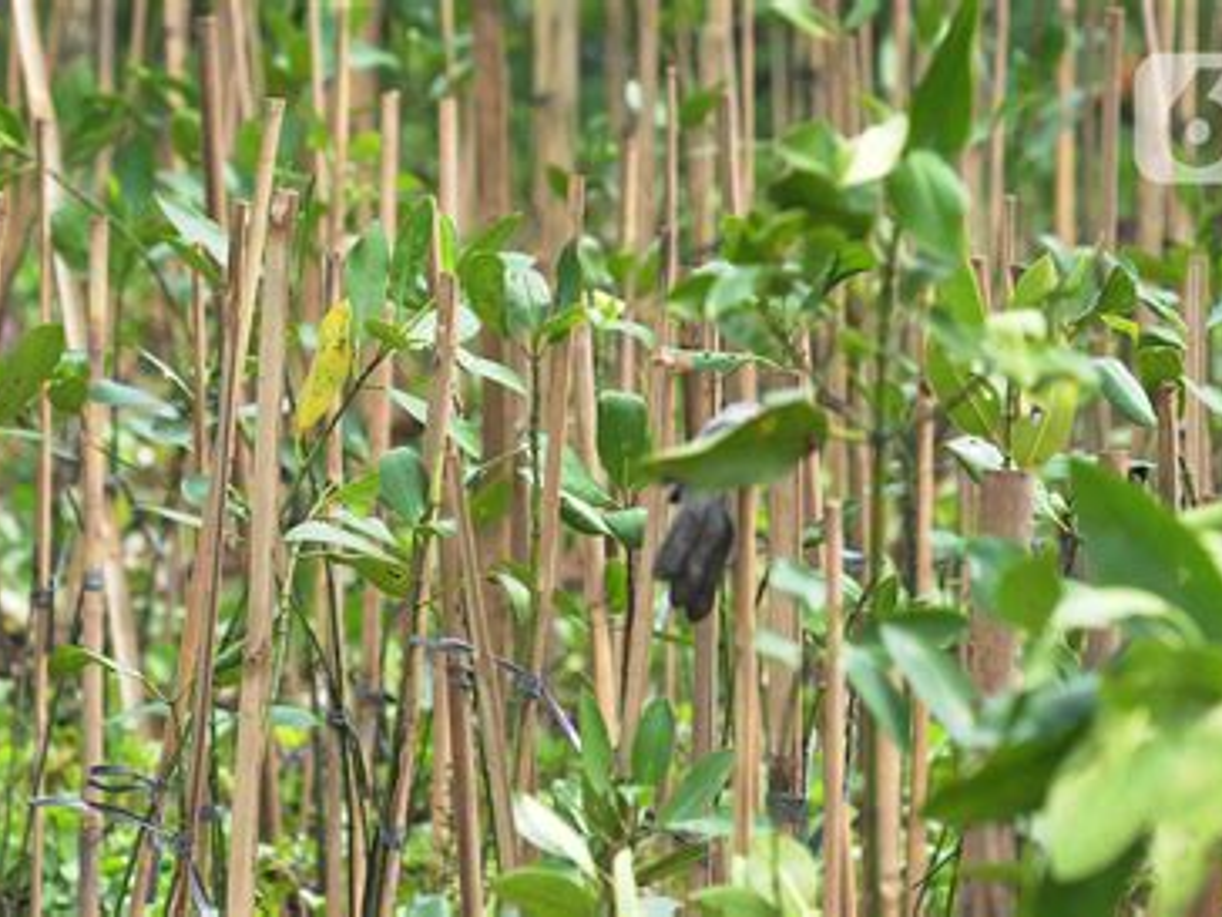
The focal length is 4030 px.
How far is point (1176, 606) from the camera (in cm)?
241.5
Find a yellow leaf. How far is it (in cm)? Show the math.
Location: (327, 367)
Edge pixels: (307, 431), (347, 300)
Size in the image = √((347 − 307)² + (431 − 300)²) = 137 px
Physical size ≈ 10.6 cm
Distance from the camera = focal length × physical size ÷ size in the image = 4030 × 10.6 ÷ 137 = 311.8 cm
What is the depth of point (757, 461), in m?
2.532
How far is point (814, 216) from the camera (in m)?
2.514
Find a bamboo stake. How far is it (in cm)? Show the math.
Location: (219, 492)
Edge pixels: (139, 908), (273, 102)
Size in the image = √((273 − 139)² + (908 − 102)²) = 817 px
Physical size ≈ 63.1 cm
Distance from the camera = focal length × physical size ÷ size in the image = 4030 × 63.1 ÷ 817 = 311.3 cm
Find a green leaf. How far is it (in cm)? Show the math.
Location: (746, 448)
Edge pixels: (656, 478), (824, 418)
Size in the image = √((824 − 656)² + (478 − 418)²) = 178 px
Physical size ≈ 11.2 cm
Distance from the camera = focal length × physical size ÷ size in the image = 4030 × 11.2 ÷ 178 = 253.6 cm
